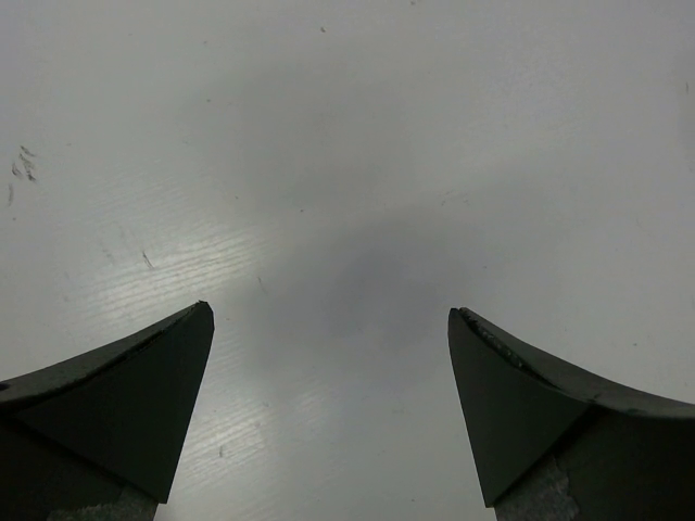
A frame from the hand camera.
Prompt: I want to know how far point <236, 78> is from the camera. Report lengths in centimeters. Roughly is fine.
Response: 33 centimeters

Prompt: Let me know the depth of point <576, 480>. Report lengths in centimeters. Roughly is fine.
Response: 7 centimeters

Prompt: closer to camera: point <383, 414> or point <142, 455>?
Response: Point <142, 455>

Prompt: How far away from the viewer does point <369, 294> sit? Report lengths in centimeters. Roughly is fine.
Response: 35 centimeters

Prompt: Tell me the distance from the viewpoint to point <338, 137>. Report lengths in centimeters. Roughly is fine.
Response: 34 centimeters

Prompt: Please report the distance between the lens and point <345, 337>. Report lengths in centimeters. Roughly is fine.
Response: 34 centimeters

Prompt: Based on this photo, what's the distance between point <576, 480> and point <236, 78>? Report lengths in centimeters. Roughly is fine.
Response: 34 centimeters

